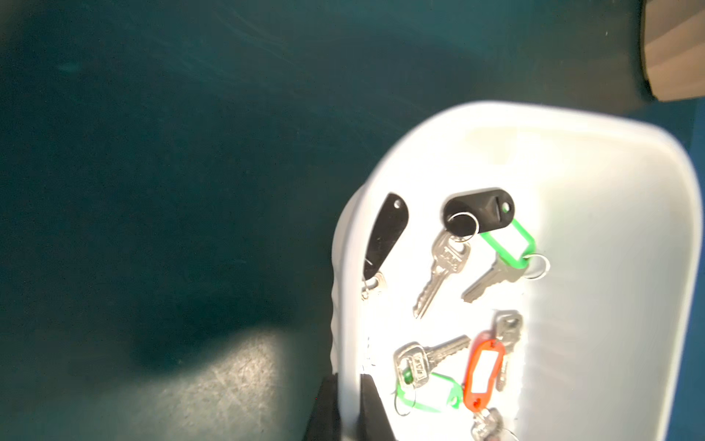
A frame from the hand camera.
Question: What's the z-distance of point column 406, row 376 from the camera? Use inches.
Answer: approximately 6.0 inches

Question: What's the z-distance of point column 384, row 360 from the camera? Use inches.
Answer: approximately 5.7 inches

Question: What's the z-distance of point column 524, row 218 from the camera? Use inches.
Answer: approximately 6.4 inches

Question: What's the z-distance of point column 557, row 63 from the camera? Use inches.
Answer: approximately 7.8 inches

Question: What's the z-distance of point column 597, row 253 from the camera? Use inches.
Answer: approximately 5.8 inches

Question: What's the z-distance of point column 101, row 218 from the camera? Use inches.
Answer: approximately 3.5 inches

